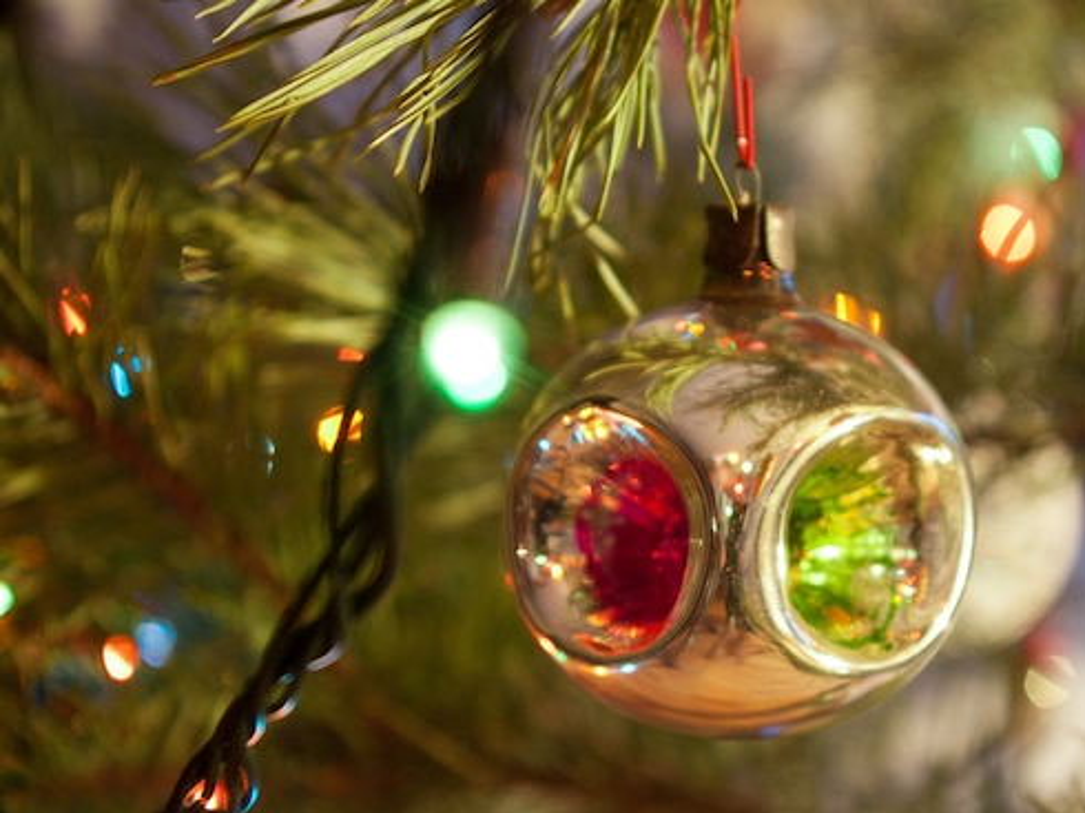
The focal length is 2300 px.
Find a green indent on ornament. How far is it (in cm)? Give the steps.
Location: (849, 548)
Endpoints: (844, 444), (853, 647)
Span in pixels = √((853 - 844)² + (647 - 444)²) = 203 px
Actual span ≈ 2.7 cm
Depth = focal length × actual span / span in pixels = 2300 × 2.7 / 203 = 30.6 cm
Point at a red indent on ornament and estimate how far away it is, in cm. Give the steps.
Location: (634, 550)
Endpoints: (632, 650), (634, 459)
Span in pixels = √((634 - 632)² + (650 - 459)²) = 191 px
Actual span ≈ 2.5 cm
Depth = focal length × actual span / span in pixels = 2300 × 2.5 / 191 = 30.1 cm
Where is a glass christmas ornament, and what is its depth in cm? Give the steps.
Location: (738, 506)
Endpoints: (716, 732), (769, 209)
Span in pixels = √((769 - 716)² + (732 - 209)²) = 526 px
Actual span ≈ 6.9 cm
Depth = focal length × actual span / span in pixels = 2300 × 6.9 / 526 = 30.2 cm
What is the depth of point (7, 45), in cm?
39.5
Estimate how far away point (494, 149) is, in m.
0.322
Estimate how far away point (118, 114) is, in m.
0.415
